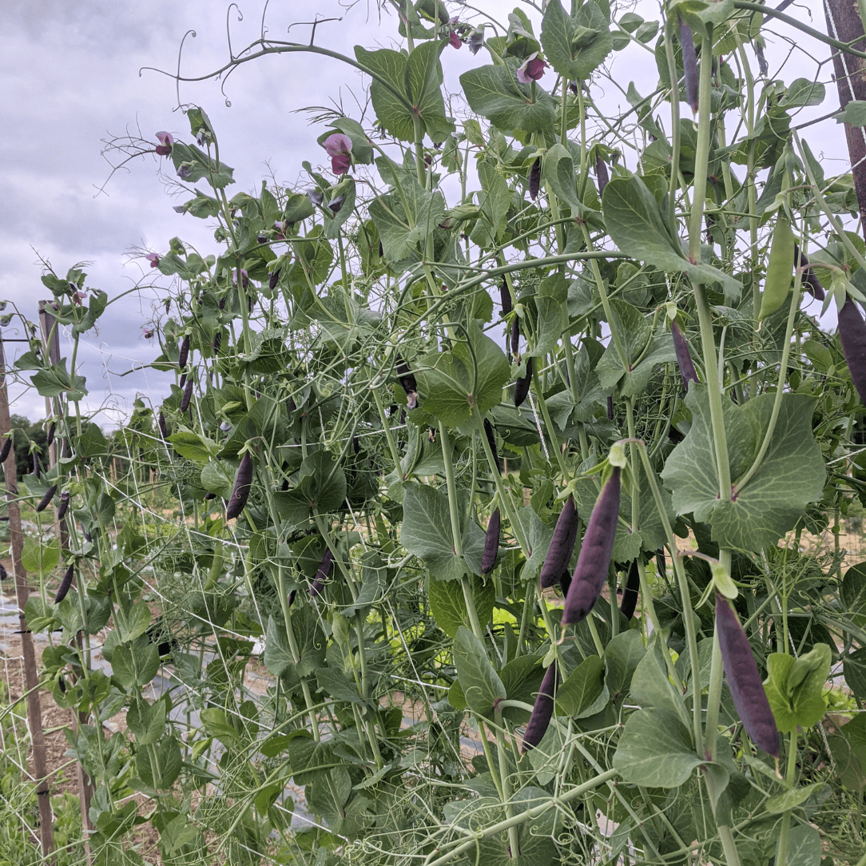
Question: What's the real length of the purple pea pod at 593,554, longest dimension (centimetres)? Format: JSON
Answer: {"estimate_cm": 8.5}

Question: would the green leaf at 765,486 be more than 23 centimeters across
Format: JSON
Answer: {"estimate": false}

Question: From this photo, how wide is the purple pea pod at 593,554 (centimetres)? Format: JSON
Answer: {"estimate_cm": 1.5}

Question: Say the depth of the purple pea pod at 593,554. (in centimetres) Format: JSON
Answer: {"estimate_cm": 41.9}

Question: Estimate the green pea pod at 777,268's real width, not how big it looks in the image. (in centimetres) Format: JSON
Answer: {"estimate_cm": 1.4}

